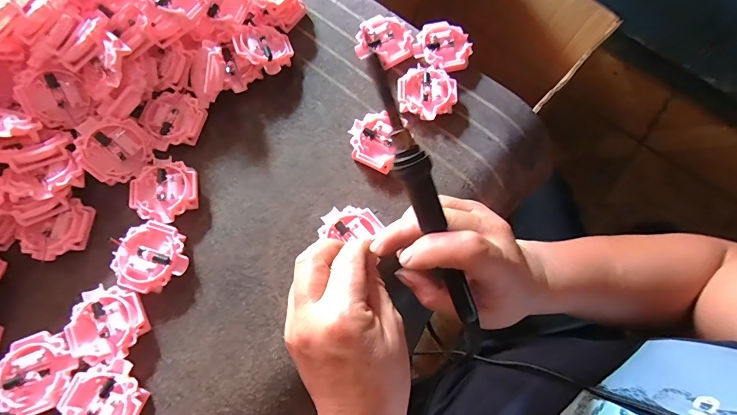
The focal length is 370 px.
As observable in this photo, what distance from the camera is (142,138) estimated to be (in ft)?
1.006

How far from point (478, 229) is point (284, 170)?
0.172 meters

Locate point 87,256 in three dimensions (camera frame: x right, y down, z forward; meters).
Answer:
(-0.226, 0.039, 0.292)

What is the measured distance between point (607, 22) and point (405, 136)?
62.9 centimetres

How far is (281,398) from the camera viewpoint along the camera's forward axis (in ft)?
0.878

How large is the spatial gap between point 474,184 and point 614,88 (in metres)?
1.143

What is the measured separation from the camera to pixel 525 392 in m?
0.347

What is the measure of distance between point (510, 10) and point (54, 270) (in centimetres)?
82.3

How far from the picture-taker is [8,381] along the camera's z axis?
0.251 metres

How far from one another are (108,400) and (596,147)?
1.223m

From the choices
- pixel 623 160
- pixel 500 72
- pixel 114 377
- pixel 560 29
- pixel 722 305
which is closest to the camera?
pixel 114 377

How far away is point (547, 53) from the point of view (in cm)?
76.1

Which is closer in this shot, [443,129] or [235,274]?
[235,274]

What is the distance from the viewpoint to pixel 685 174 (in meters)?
1.152

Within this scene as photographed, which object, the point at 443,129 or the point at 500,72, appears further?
the point at 500,72

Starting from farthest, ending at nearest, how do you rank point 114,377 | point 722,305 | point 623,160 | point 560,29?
point 623,160 > point 560,29 > point 722,305 > point 114,377

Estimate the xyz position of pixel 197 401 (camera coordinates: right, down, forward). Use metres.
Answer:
(-0.123, 0.139, 0.264)

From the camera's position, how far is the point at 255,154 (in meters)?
0.325

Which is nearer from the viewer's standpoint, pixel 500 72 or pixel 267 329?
pixel 267 329

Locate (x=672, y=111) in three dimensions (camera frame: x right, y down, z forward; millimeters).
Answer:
(926, -295, 1160)

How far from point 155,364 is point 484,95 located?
1.164 ft

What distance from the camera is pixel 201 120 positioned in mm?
324

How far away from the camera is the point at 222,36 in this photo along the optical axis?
33.8 cm
